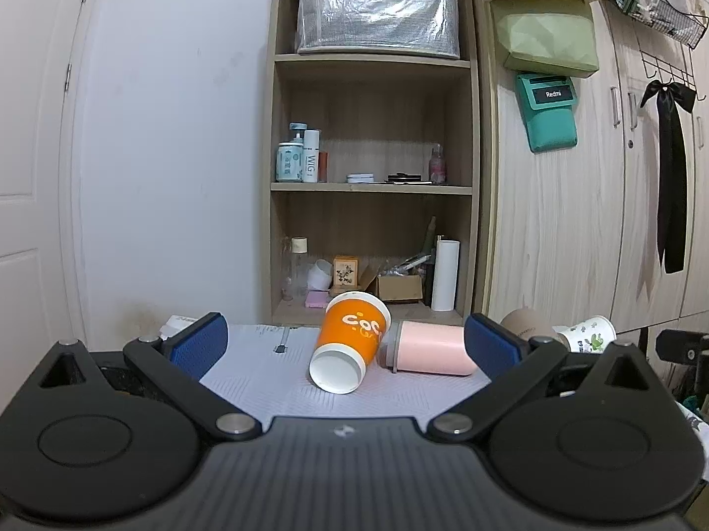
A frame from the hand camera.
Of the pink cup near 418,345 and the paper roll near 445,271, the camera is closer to the pink cup.
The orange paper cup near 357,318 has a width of 0.070 m.
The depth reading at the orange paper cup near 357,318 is 0.441 m.
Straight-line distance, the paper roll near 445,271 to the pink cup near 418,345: 0.513 m.
